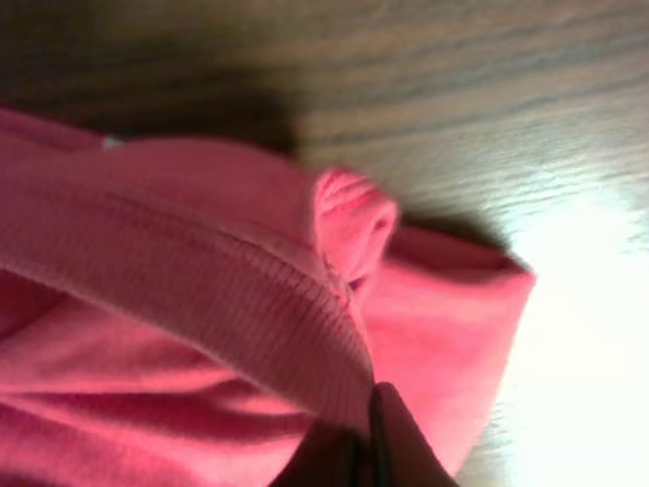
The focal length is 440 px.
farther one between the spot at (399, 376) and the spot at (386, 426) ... the spot at (399, 376)
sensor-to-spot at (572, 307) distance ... 0.150m
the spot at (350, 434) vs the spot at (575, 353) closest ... the spot at (350, 434)
